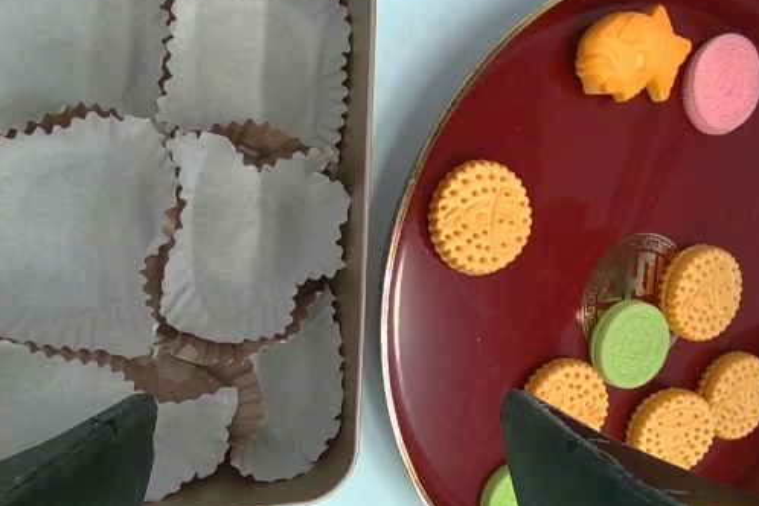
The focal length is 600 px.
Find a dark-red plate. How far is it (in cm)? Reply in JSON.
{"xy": [625, 182], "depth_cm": 28.4}
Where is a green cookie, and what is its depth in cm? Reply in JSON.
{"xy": [631, 337], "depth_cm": 29.3}
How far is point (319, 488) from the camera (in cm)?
21.3
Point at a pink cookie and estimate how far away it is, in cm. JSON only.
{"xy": [723, 78], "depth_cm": 28.2}
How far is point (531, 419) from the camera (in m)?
0.128
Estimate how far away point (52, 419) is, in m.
0.212
